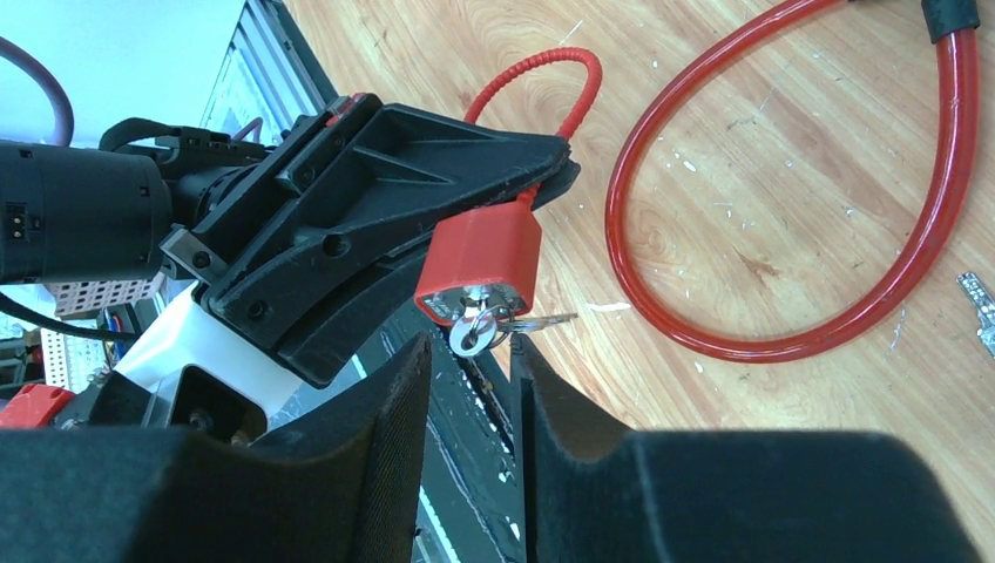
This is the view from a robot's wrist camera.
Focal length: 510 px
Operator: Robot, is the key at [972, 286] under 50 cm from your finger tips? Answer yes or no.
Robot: yes
